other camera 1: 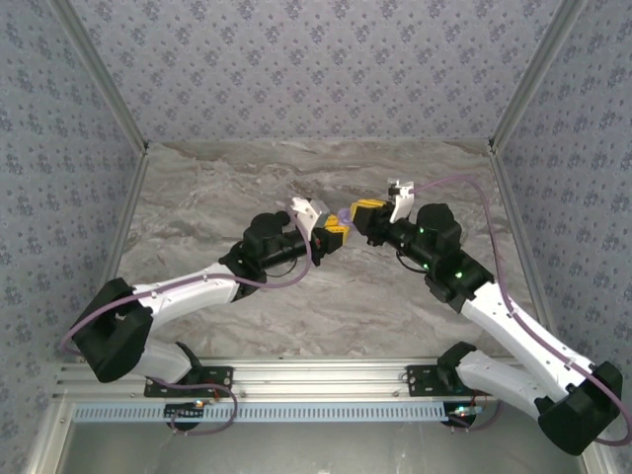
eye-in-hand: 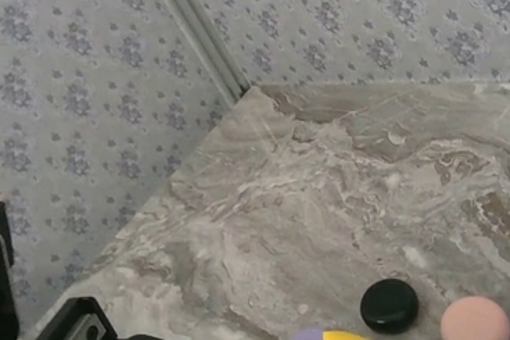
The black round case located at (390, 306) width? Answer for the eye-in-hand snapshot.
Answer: 0.048 metres
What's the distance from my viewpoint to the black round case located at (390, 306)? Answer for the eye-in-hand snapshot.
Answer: 0.442 metres
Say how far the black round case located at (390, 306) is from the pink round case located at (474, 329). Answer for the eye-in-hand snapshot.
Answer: 0.071 metres
